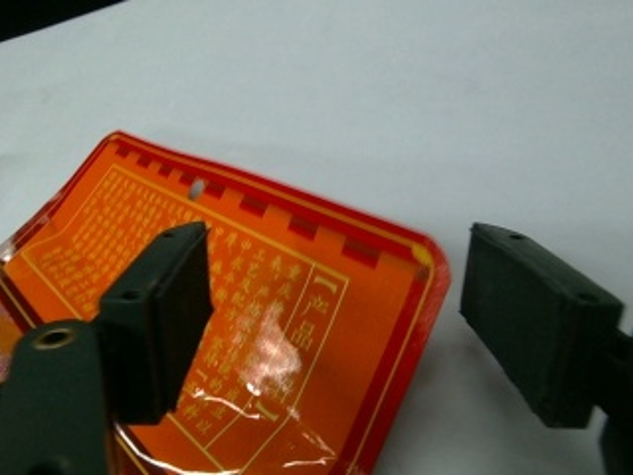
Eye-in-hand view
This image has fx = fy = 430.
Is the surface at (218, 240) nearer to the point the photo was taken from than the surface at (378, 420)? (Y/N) N
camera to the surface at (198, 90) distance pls Approx. 232 mm
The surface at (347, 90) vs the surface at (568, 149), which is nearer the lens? The surface at (568, 149)
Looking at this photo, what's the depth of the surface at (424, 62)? Approx. 178 mm
